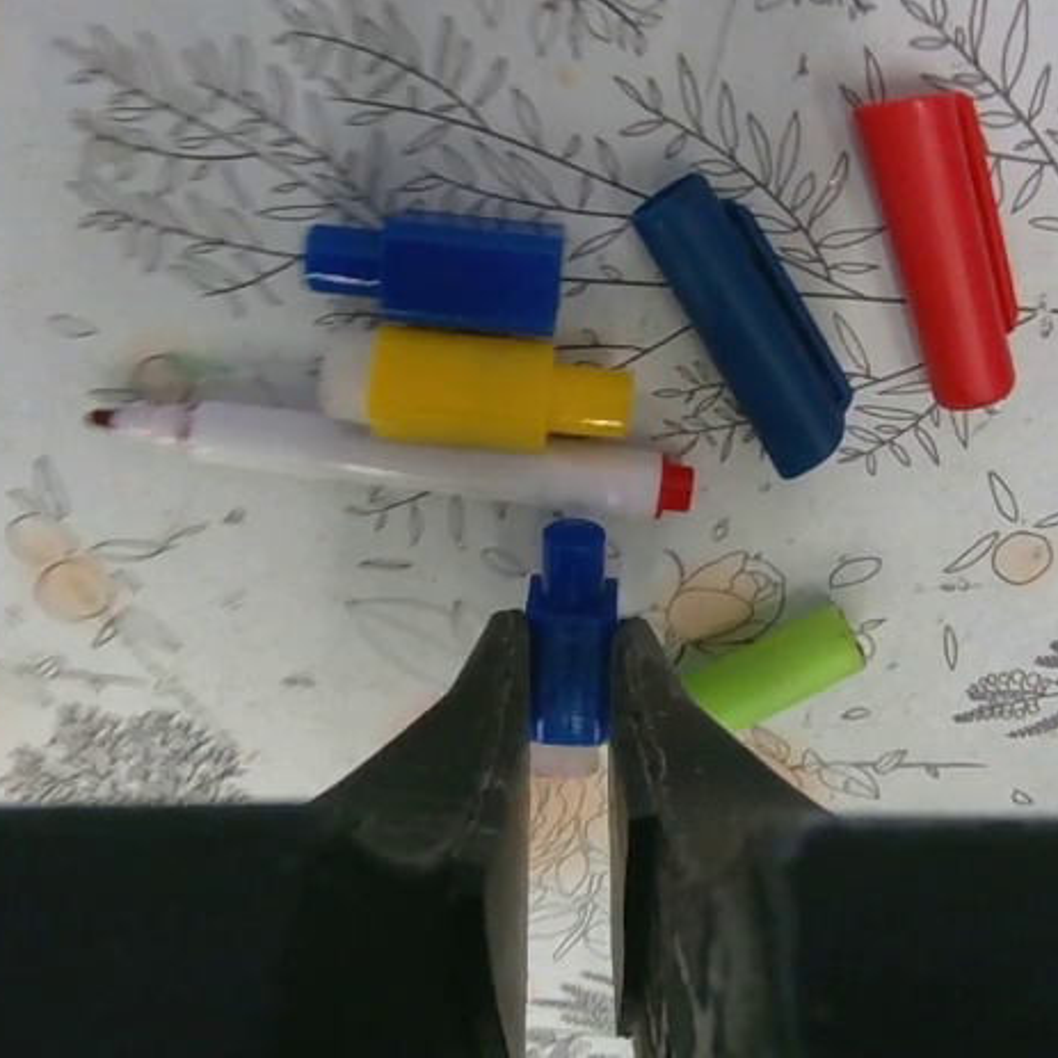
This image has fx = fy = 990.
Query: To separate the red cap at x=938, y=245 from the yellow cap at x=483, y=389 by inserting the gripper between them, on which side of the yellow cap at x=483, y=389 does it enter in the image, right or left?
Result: Right
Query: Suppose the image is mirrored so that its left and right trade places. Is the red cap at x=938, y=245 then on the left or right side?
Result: Left
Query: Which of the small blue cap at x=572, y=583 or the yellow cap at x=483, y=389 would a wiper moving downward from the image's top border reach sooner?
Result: The yellow cap
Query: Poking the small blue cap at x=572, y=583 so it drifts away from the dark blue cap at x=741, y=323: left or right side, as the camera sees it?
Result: Right
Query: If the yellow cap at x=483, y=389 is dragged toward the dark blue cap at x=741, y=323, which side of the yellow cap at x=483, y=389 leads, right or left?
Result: Right
